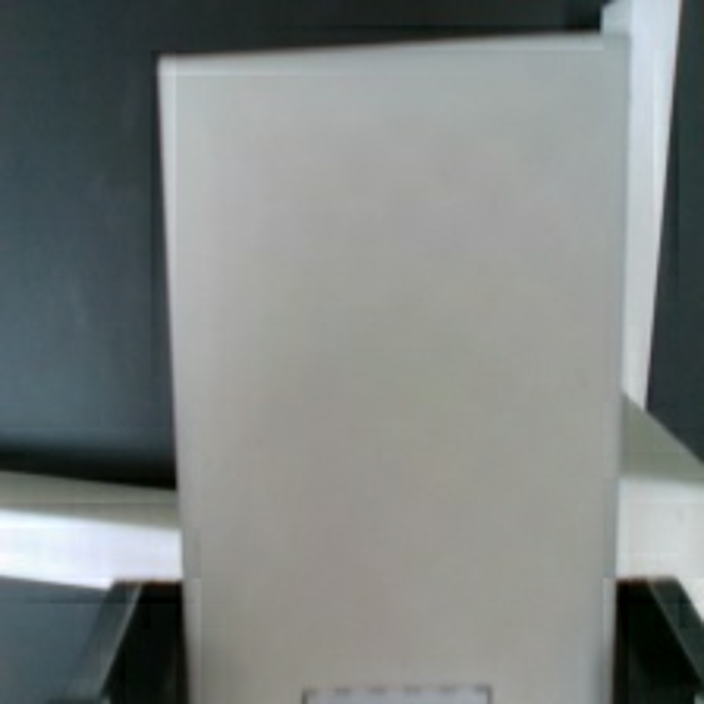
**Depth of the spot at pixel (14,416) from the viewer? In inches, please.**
That's 10.6 inches.

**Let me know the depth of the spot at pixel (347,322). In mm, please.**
68 millimeters, roughly.

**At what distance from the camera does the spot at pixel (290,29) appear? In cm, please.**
24.3 centimeters.

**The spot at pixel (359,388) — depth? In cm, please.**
That's 6.9 centimeters.

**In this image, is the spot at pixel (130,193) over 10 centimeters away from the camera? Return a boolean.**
true

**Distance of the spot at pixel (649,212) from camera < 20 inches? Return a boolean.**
true

